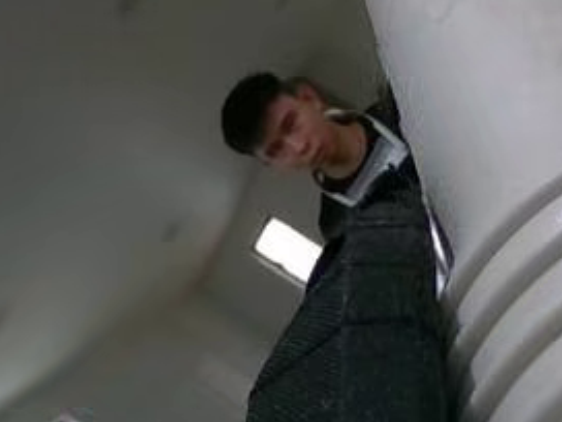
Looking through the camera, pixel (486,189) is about 72 millimetres away.
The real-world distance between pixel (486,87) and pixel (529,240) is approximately 21 millimetres.
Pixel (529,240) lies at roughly 63 millimetres from the camera.
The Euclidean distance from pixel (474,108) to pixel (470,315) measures 23 millimetres.
